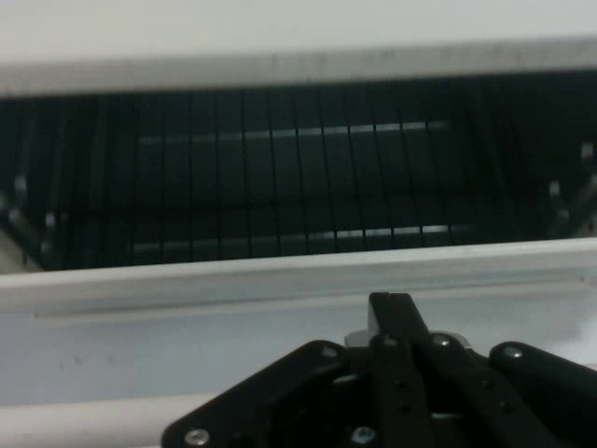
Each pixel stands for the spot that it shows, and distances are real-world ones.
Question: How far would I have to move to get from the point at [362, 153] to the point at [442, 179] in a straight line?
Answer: 7.1 cm.

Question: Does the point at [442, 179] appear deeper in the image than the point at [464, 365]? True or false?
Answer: True.

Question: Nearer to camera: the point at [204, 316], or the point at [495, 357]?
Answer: The point at [495, 357].

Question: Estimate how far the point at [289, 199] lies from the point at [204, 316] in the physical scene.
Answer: 11.8 cm.

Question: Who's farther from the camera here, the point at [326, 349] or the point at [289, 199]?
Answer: The point at [289, 199].

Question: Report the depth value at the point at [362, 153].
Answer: 48.7 cm.

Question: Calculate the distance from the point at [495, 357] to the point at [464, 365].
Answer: 1.3 cm.

